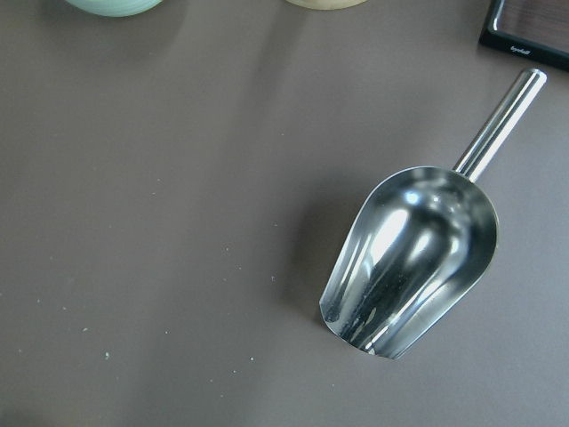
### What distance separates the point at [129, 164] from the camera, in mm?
Estimated at 344 mm.

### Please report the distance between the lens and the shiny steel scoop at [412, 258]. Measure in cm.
It's 30.4 cm away.

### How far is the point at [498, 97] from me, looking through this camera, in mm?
347 mm.

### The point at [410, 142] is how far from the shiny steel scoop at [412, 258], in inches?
Best guess: 3.9 in.

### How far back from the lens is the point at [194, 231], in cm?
The depth is 33.3 cm.

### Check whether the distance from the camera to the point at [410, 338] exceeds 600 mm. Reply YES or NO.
NO

